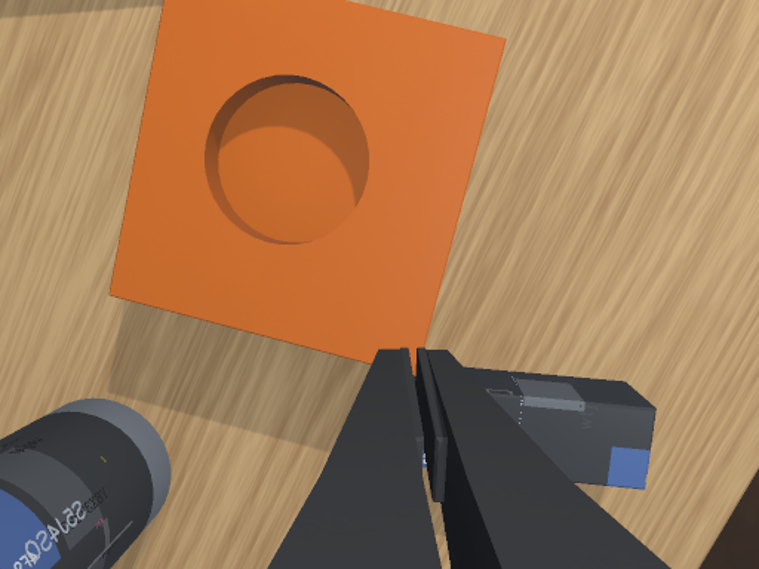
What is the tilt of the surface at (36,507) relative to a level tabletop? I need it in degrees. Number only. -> 90
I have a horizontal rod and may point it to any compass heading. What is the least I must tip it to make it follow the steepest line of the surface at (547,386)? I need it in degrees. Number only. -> 90
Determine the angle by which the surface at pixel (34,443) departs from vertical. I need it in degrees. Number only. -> 0
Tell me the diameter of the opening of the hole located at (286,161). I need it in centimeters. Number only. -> 4.8
